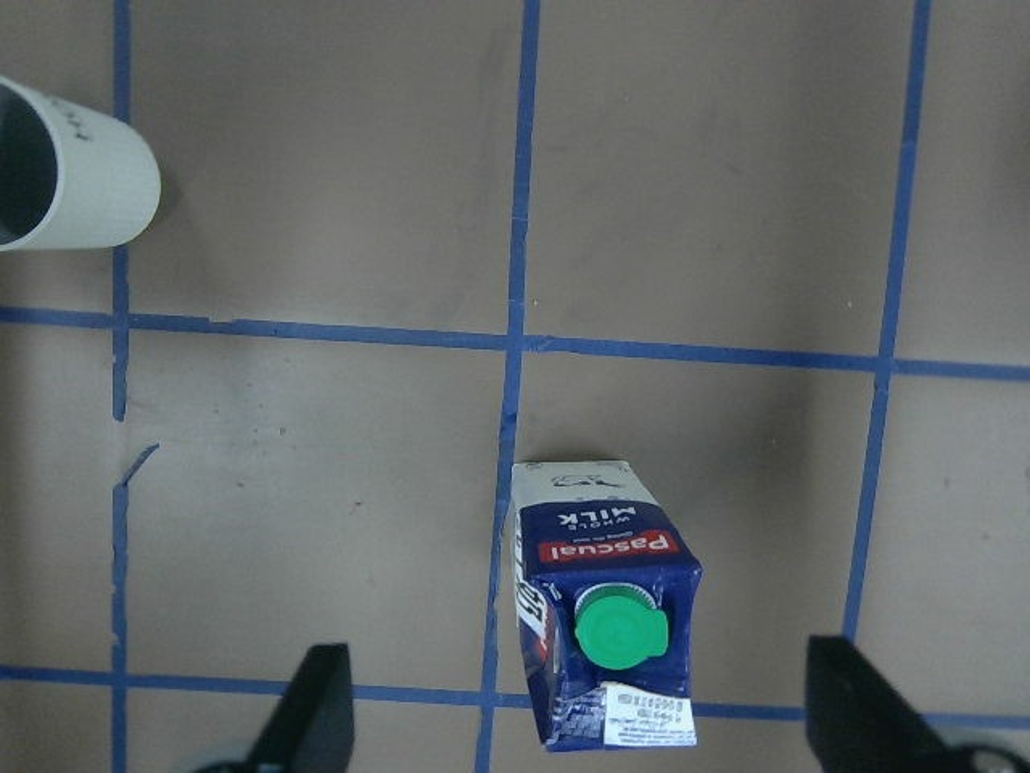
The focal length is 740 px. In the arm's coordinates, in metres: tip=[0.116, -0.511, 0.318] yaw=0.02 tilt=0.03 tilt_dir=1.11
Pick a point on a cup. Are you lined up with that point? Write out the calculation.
Cup: pixel (81, 177)
Spot straight below the gripper: (532, 444)
Gap right in the picture ≈ -0.221 m
Gap up in the picture ≈ 0.150 m
Picture right, in the arm's axes = (cos(yaw), sin(yaw)) = (cos(0.02), sin(0.02)) = (1.000, 0.020)
Picture up, in the arm's axes = (-sin(yaw), cos(yaw)) = (-0.020, 1.000)
Move = gap right × picture right + gap up × picture up = -0.221 × (1.000, 0.020) + 0.150 × (-0.020, 1.000) = (-0.224, 0.146) m
Goal = tip + move = (0.116, -0.511) + (-0.224, 0.146) = (-0.108, -0.365) m
Length of the move = √((-0.224)² + 0.146²) = 0.267 m
Lined up (within 0.02 m)? 0.267 ≥ 0.02, so no
